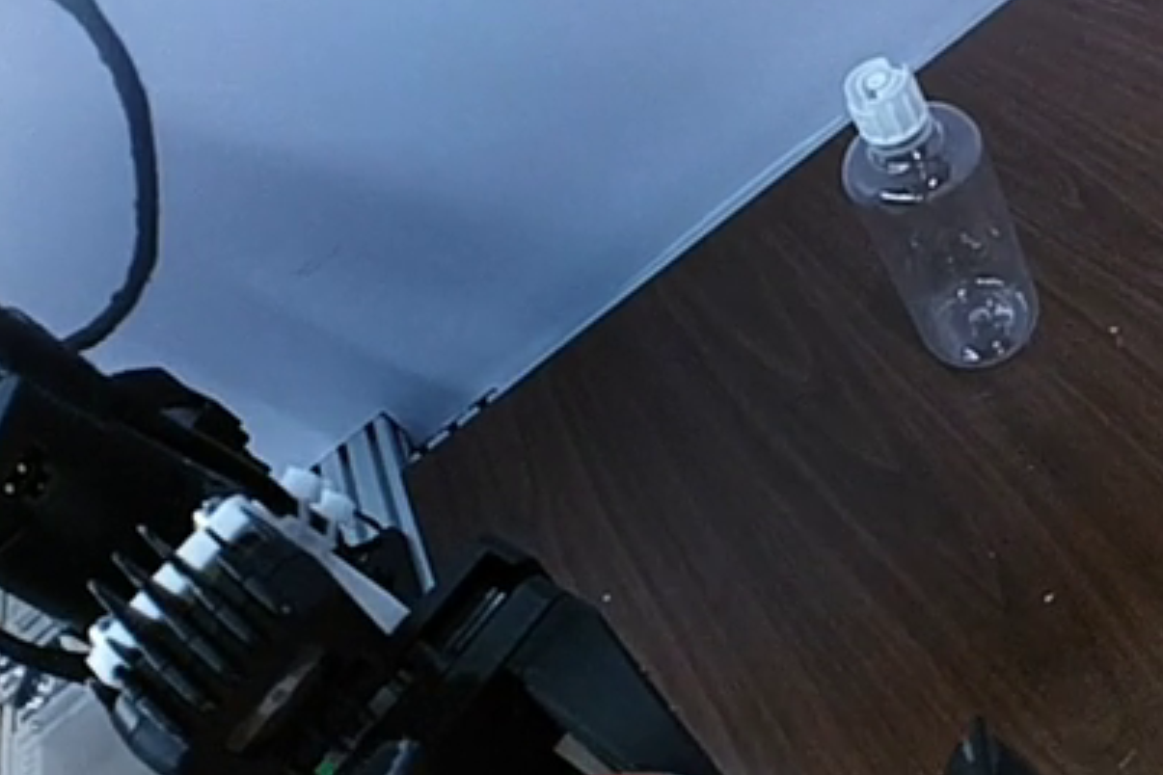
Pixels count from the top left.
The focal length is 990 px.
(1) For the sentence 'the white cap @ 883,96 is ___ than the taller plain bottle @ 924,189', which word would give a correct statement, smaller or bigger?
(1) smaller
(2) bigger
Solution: 1
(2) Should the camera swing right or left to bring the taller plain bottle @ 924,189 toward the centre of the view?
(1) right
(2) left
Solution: 1
